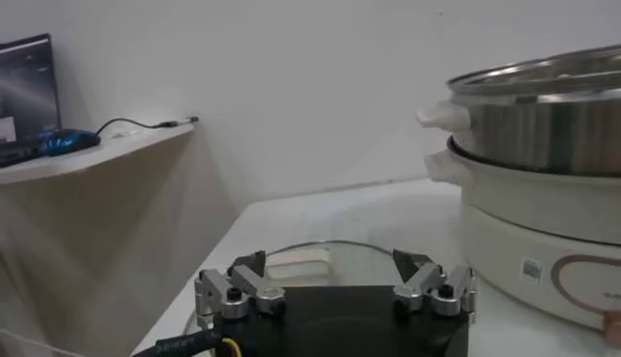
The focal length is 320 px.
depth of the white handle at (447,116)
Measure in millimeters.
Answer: 317 mm
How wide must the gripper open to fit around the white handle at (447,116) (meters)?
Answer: 0.053 m
